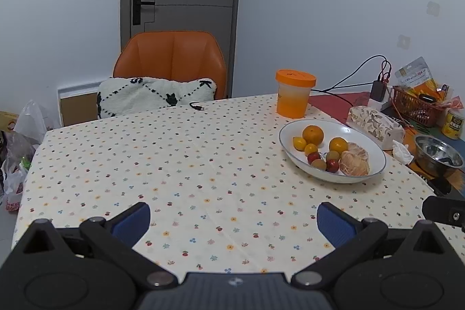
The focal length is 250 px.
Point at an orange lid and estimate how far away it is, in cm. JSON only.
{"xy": [289, 77], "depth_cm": 57.3}
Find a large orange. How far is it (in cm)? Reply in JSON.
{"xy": [314, 135], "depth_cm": 47.0}
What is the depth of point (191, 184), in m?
0.374
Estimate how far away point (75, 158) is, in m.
0.399
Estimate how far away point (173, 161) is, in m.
0.421
